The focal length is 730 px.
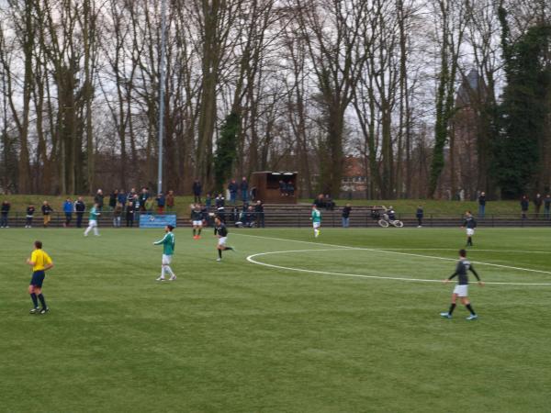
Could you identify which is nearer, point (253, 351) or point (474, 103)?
point (253, 351)

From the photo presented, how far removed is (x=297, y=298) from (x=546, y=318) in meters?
5.58

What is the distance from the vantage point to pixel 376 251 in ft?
104

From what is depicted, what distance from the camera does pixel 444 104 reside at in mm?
68125

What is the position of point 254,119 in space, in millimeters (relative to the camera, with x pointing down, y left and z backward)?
(-8014, 1908, -67875)

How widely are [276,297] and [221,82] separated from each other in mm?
44975

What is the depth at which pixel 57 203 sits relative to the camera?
53688 mm

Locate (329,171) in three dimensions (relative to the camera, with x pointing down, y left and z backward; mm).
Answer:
(-3268, -4966, -67938)

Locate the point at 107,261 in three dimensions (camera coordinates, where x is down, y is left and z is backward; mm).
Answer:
(1877, 5758, -25250)

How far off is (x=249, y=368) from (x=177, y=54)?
53.7 meters

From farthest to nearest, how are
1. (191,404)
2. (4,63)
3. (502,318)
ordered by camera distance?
(4,63) → (502,318) → (191,404)

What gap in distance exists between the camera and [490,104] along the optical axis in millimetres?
68938

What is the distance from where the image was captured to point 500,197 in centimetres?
7488

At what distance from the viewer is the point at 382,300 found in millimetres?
17516

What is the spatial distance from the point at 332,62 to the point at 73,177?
24.8 meters

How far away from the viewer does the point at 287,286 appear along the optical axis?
19.7 metres

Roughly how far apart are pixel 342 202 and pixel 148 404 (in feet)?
178

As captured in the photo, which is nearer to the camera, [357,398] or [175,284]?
[357,398]

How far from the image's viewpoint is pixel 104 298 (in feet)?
55.7

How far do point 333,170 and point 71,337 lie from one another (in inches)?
2202

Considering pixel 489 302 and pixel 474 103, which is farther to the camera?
pixel 474 103

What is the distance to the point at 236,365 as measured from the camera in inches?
431

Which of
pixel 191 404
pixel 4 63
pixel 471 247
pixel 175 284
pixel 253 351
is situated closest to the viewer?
pixel 191 404
